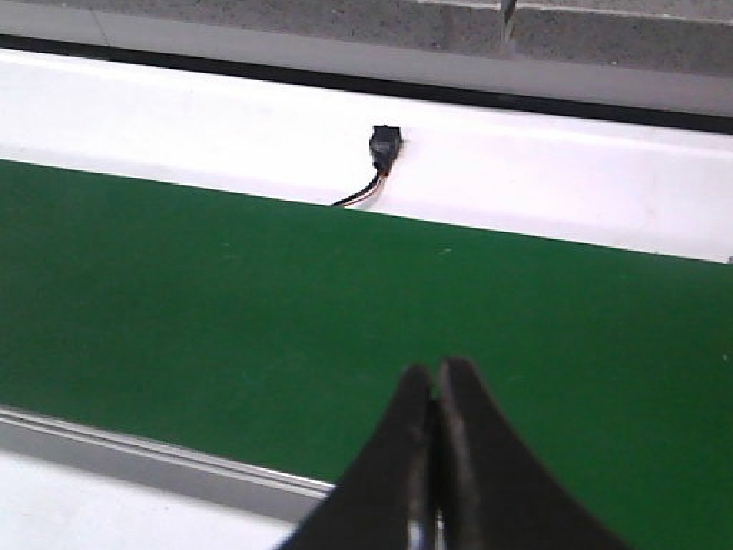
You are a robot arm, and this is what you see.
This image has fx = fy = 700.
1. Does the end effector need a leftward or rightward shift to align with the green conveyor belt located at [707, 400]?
right
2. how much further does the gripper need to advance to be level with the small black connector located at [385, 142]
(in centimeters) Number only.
39.5
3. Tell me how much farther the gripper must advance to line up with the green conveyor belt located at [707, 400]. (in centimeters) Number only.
16.2
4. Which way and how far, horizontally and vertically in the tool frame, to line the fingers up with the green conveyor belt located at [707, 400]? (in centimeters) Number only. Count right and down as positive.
(11.5, 10.6)
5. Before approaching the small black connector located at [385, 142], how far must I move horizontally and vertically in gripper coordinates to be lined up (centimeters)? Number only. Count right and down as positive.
(-3.8, 5.0)
